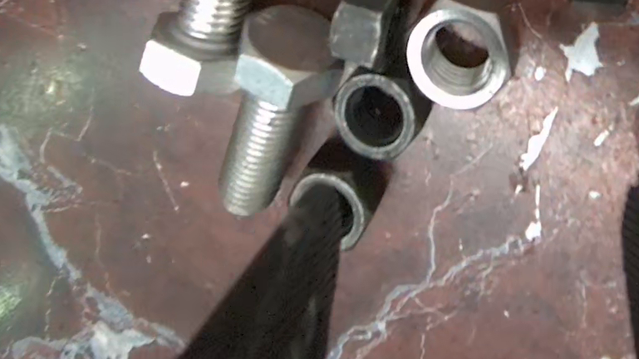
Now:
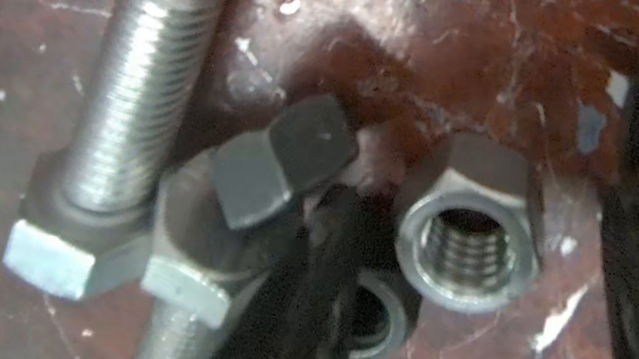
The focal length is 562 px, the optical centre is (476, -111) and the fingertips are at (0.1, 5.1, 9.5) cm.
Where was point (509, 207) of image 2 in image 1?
[484, 19]
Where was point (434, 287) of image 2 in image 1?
[437, 91]
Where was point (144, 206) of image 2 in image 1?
[232, 40]
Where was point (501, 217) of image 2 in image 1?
[480, 31]
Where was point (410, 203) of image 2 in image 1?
[415, 23]
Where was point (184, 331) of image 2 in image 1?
[263, 115]
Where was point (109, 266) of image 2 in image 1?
[210, 75]
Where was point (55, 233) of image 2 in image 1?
[173, 48]
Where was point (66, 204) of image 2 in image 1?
[180, 34]
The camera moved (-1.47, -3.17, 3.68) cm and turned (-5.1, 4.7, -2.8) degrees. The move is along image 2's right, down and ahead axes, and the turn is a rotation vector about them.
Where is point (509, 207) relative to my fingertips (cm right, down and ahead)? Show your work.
Match in image 1: (484, 19)
Lens distortion: small
Without the rotation = (484, 19) rotated by (5.1, -4.7, 2.8) degrees = (433, -33)
Shift in y = -33 - 207 = -240 px
Pixels from centre = -33 - (-111) = 78 px
Depth = (focal length × move down - pixels from centre × move ahead) / shift = (562 × (-3.17) - 78 × 3.68) / (-240) = (-1781.54 - 287.04) / (-240) = -2068.58 / (-240) = 8.6 cm
Right of the camera ≈ 0.5 cm
Down from the camera ≈ 4.6 cm
Offset = (right, down, depth) - fingertips = (0.5, 4.6, 8.6) - (0.1, 5.1, 9.5) = (0.4, -0.5, -0.9) cm
Would closing now pinch that exact spot? yes
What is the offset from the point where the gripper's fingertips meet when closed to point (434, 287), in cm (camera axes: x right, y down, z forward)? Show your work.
Match in image 1: (437, 91)
Lens distortion: small
Without the rotation = (437, 91) rotated by (5.1, -4.7, 2.8) degrees = (384, 35)
Shift in y = 35 - 287 = -252 px
Pixels from centre = 35 - (-111) = 146 px
Depth = (focal length × move down - pixels from centre × move ahead) / shift = (562 × (-3.17) - 146 × 3.68) / (-252) = (-1781.54 - 537.28) / (-252) = -2318.82 / (-252) = 9.2 cm
Right of the camera ≈ -0.7 cm
Down from the camera ≈ 6.1 cm
Offset = (right, down, depth) - fingertips = (-0.7, 6.1, 9.2) - (0.1, 5.1, 9.5) = (-0.8, 1.0, -0.3) cm
Would closing now pinch that exact spot? yes
